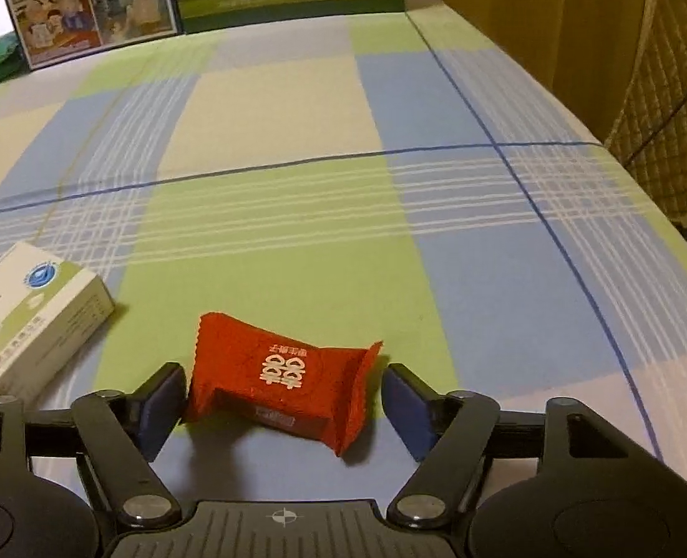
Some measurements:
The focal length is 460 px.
Who's farther from the camera here, the spot at pixel (633, 121) or the spot at pixel (111, 479)? Answer in a sentence.
Answer: I think the spot at pixel (633, 121).
Is the spot at pixel (410, 189) nearer to the camera than the spot at pixel (134, 17), or the other way round? Answer in a sentence.
Answer: The spot at pixel (410, 189) is nearer the lens.
Is the spot at pixel (249, 204) at a shallower depth than the spot at pixel (674, 134)?
Answer: yes
What's the depth of the spot at pixel (511, 436) in this frame? Tell me briefly.
Answer: About 9.1 centimetres.
If I drew a straight line from the spot at pixel (633, 121) to the spot at pixel (111, 479), how long would it be? Tell me briefly.
Answer: Estimated: 89.2 centimetres.
